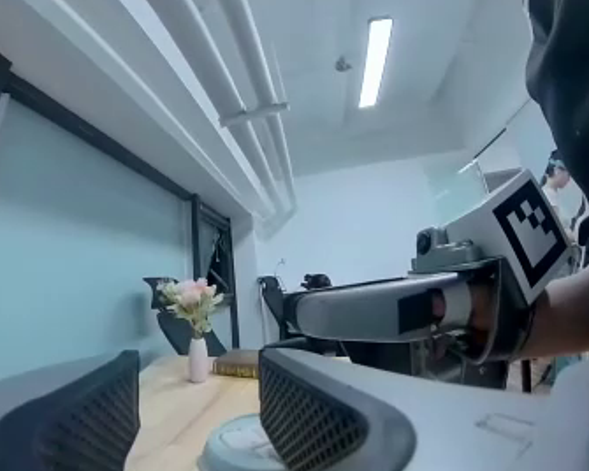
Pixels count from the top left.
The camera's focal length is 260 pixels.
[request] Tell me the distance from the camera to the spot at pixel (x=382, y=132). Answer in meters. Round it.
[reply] Roughly 4.12 m.
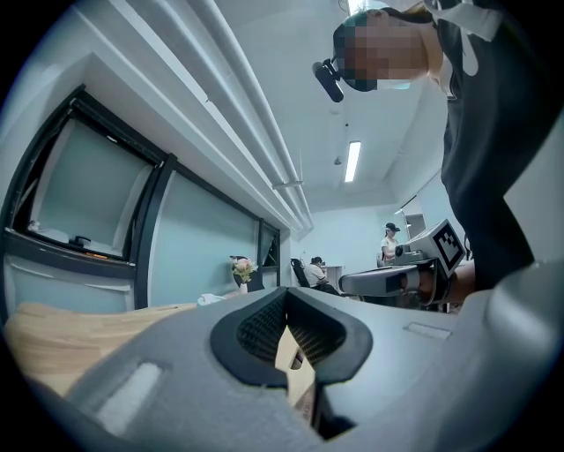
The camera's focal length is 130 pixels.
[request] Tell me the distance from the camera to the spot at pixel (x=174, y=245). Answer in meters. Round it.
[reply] Roughly 0.94 m.
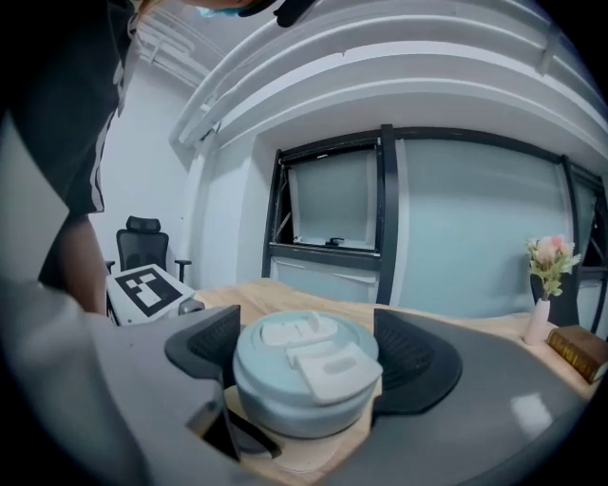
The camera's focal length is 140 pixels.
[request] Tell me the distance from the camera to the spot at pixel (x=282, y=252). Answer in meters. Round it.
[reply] Roughly 1.16 m.
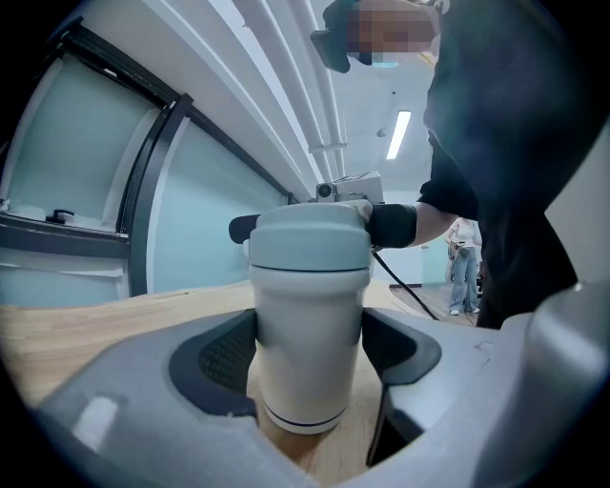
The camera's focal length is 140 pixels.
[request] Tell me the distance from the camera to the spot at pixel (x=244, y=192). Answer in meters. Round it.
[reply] Roughly 1.28 m.
